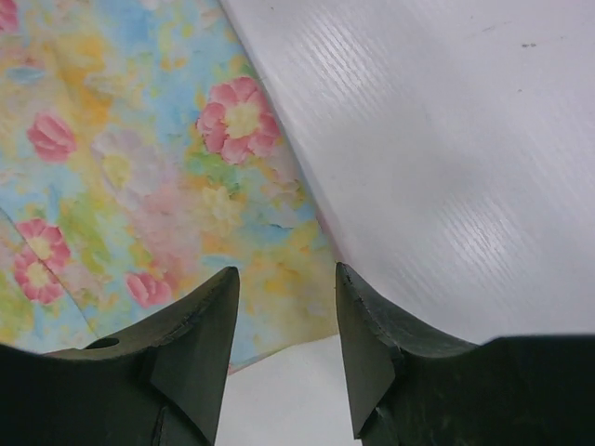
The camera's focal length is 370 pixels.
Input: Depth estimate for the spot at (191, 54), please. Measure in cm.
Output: Approx. 21.3 centimeters.
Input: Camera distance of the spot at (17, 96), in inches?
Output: Approx. 9.7 inches.
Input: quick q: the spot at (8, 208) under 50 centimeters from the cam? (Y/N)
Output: Y.
